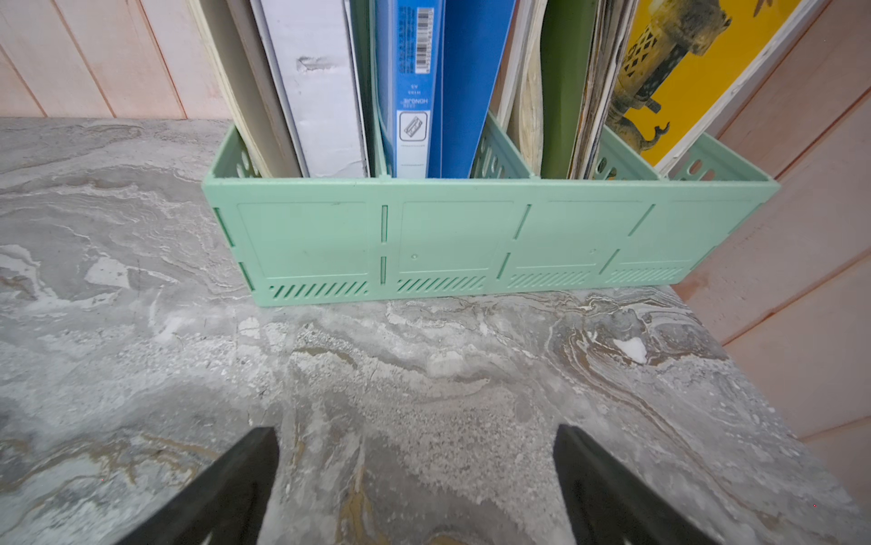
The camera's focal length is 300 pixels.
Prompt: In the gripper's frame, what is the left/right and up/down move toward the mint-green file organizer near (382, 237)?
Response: 2.2 centimeters left and 2.6 centimeters up

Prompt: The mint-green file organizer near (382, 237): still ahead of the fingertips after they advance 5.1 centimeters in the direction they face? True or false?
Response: true

